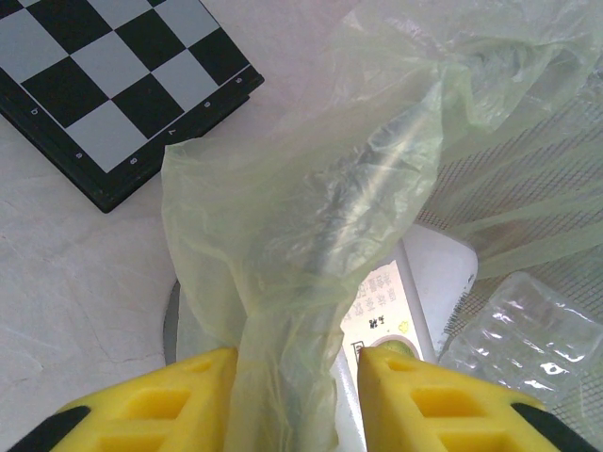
- distance camera the black-and-grey checkerboard located at (114, 89)
Measure in inches.
- 11.1 in
- What depth does the camera see point (458, 280) at in inches?
- 8.2 in
- Estimate how far from the lens the bunched liner located at (301, 245) is. Measure in inches.
- 3.0 in
- What distance separates the black-and-grey checkerboard located at (114, 89) from the bunched liner located at (301, 245) in inches?
- 10.7 in
